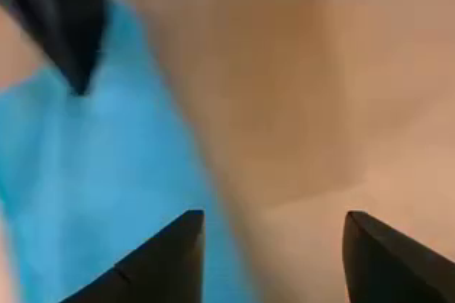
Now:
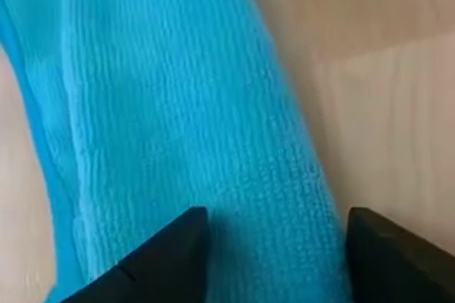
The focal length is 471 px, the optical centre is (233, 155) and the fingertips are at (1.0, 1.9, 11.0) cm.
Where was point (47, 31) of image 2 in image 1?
[33, 180]
